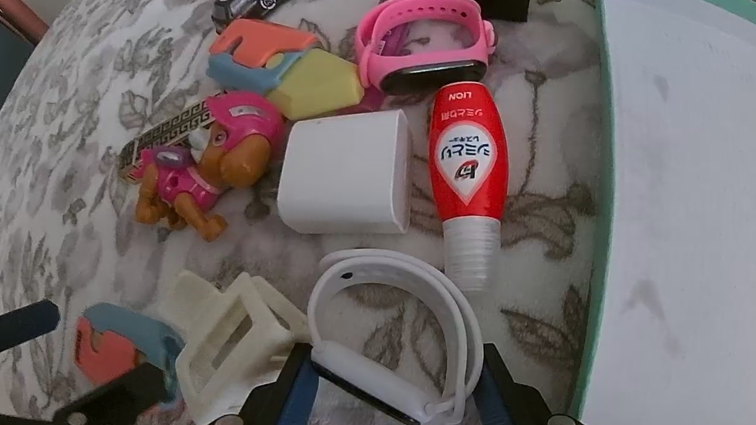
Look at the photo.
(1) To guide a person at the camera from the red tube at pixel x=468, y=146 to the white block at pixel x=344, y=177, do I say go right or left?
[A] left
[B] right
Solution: A
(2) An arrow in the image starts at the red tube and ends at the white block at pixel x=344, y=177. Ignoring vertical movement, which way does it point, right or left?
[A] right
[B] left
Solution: B
